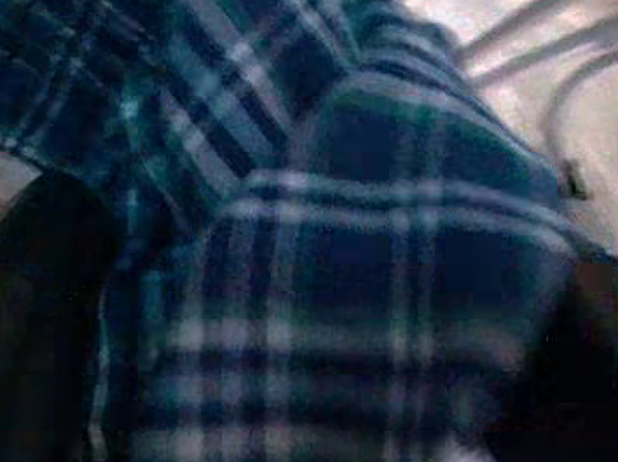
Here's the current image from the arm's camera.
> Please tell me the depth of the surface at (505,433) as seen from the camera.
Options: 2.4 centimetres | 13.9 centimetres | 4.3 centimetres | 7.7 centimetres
7.7 centimetres
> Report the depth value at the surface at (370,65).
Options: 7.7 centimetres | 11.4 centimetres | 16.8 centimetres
7.7 centimetres
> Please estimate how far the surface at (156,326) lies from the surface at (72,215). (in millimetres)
16 millimetres
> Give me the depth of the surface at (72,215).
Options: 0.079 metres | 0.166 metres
0.079 metres
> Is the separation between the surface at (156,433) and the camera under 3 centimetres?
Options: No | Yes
No
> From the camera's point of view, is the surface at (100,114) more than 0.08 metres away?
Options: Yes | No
Yes
